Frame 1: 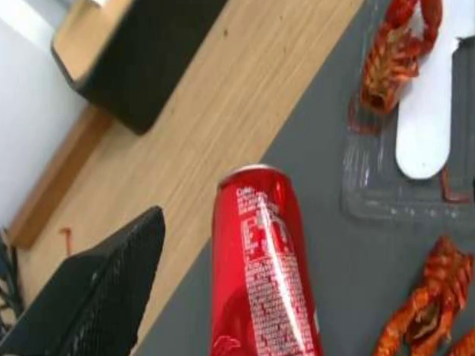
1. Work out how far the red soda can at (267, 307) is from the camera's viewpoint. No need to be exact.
Approximately 219 mm
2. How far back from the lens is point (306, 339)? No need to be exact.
Approximately 208 mm
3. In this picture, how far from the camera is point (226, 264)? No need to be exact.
Approximately 243 mm
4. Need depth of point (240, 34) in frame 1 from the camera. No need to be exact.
Approximately 370 mm
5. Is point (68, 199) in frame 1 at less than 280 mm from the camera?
No
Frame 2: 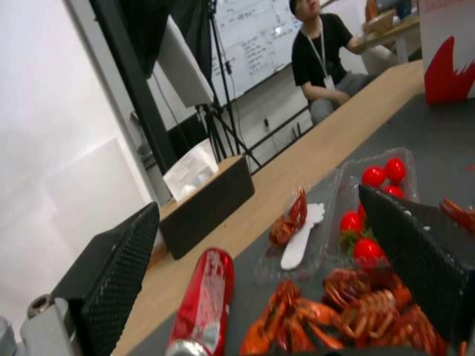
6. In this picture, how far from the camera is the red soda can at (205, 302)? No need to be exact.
Approximately 308 mm
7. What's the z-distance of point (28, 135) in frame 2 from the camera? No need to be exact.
Approximately 527 mm
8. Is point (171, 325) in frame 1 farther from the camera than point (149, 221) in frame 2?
Yes
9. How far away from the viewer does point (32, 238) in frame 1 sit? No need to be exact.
Approximately 459 mm
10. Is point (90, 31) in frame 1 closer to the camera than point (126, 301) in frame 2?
No
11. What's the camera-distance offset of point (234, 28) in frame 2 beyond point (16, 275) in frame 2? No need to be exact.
Approximately 1935 mm
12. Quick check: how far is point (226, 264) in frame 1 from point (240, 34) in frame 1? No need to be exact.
Approximately 196 mm
